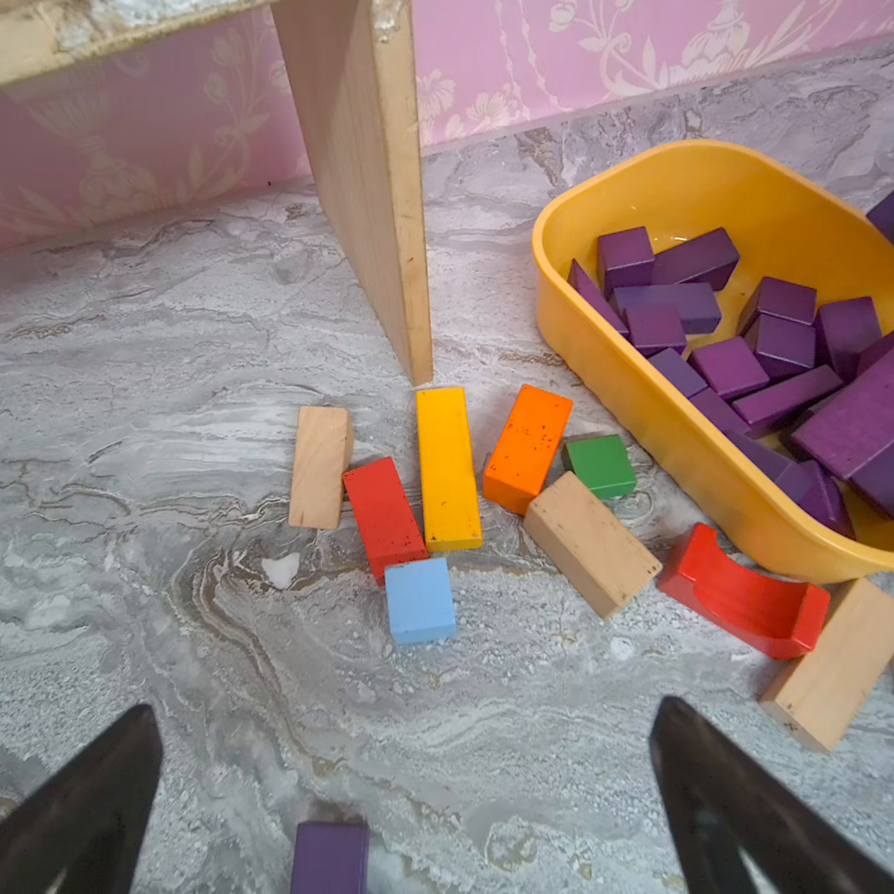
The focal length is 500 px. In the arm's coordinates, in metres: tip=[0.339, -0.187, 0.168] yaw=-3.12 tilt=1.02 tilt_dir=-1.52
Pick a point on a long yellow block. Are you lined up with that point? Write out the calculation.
Long yellow block: pixel (445, 442)
Where the gripper would land if lowered vertically: (427, 750)
Offset right in the picture ~ 0.014 m
Offset up in the picture ~ 0.141 m
Picture right, in the arm's axes = (cos(yaw), sin(yaw)) = (cos(-3.12), sin(-3.12)) = (-1.000, -0.022)
Picture up, in the arm's axes = (-sin(yaw), cos(yaw)) = (0.022, -1.000)
Move = offset right * picture right + offset up * picture up = 0.014 * (-1.000, -0.022) + 0.141 * (0.022, -1.000) = (-0.011, -0.141) m
New position = tip + move = (0.339, -0.187) + (-0.011, -0.141) = (0.328, -0.328) m
Length of the move = sqrt((-0.011)**2 + (-0.141)**2) = 0.141 m
Lined up (within 0.02 m)? 0.141 >= 0.02, so no
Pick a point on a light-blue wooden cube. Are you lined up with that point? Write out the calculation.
Light-blue wooden cube: pixel (420, 588)
Where the gripper would land if lowered vertically: (427, 750)
Offset right in the picture ~ -0.001 m
Offset up in the picture ~ 0.060 m
Picture right, in the arm's axes = (cos(yaw), sin(yaw)) = (cos(-3.12), sin(-3.12)) = (-1.000, -0.022)
Picture up, in the arm's axes = (-sin(yaw), cos(yaw)) = (0.022, -1.000)
Move = offset right * picture right + offset up * picture up = -0.001 * (-1.000, -0.022) + 0.060 * (0.022, -1.000) = (0.002, -0.060) m
New position = tip + move = (0.339, -0.187) + (0.002, -0.060) = (0.341, -0.247) m
Length of the move = sqrt(0.002**2 + (-0.060)**2) = 0.060 m
Lined up (within 0.02 m)? 0.060 >= 0.02, so no
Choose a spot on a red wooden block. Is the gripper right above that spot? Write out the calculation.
Red wooden block: pixel (763, 609)
Where the gripper would land if lowered vertically: (427, 750)
Offset right in the picture ~ 0.156 m
Offset up in the picture ~ 0.050 m
Picture right, in the arm's axes = (cos(yaw), sin(yaw)) = (cos(-3.12), sin(-3.12)) = (-1.000, -0.022)
Picture up, in the arm's axes = (-sin(yaw), cos(yaw)) = (0.022, -1.000)
Move = offset right * picture right + offset up * picture up = 0.156 * (-1.000, -0.022) + 0.050 * (0.022, -1.000) = (-0.155, -0.053) m
New position = tip + move = (0.339, -0.187) + (-0.155, -0.053) = (0.184, -0.240) m
Length of the move = sqrt((-0.155)**2 + (-0.053)**2) = 0.164 m
Lined up (within 0.02 m)? 0.164 >= 0.02, so no
